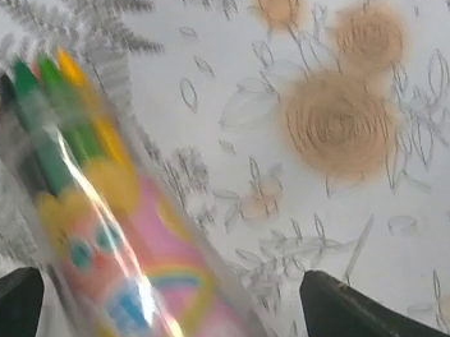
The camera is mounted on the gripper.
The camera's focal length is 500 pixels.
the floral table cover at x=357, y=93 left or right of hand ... Right.
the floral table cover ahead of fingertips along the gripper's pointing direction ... 8 cm.
